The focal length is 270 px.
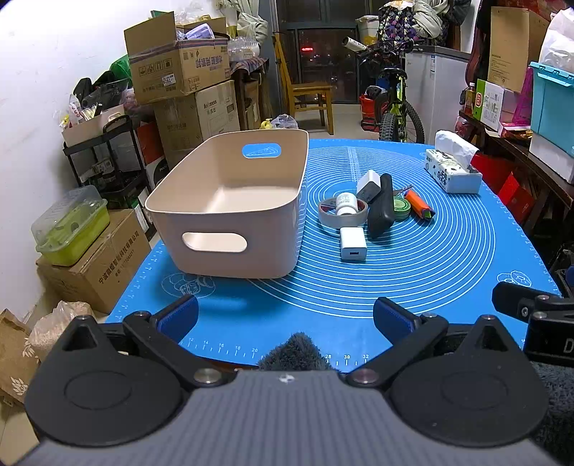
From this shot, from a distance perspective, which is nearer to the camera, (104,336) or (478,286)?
(104,336)

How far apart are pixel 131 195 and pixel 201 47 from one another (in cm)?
72.4

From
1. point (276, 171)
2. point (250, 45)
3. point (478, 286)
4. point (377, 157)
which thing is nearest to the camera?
point (478, 286)

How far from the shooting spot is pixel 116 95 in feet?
3.084

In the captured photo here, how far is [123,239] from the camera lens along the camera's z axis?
0.931 meters

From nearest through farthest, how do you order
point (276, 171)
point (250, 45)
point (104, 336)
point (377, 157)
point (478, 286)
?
1. point (104, 336)
2. point (478, 286)
3. point (276, 171)
4. point (377, 157)
5. point (250, 45)

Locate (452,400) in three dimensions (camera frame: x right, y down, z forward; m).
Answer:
(0.037, 0.037, 0.043)

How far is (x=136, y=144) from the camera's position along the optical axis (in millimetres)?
1020

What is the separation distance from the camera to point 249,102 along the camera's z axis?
1.509 m

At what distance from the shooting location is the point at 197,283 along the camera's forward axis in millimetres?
353

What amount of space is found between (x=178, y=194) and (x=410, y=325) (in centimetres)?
38.6

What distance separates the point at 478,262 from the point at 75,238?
1119 mm

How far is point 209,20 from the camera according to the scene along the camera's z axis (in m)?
0.981

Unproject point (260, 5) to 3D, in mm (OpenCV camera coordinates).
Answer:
(-236, -1993, 1688)

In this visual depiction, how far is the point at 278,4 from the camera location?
6.164 ft

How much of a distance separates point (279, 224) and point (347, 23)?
10.832 ft

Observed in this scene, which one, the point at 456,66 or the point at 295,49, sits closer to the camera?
the point at 456,66

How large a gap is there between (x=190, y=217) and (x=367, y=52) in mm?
1421

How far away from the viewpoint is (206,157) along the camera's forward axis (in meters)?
0.487

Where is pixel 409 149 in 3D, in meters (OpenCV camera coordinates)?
(0.350, -0.243, 0.683)

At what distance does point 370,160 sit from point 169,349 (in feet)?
2.143

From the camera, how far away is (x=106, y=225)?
2.967 ft

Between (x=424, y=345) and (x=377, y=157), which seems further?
(x=377, y=157)
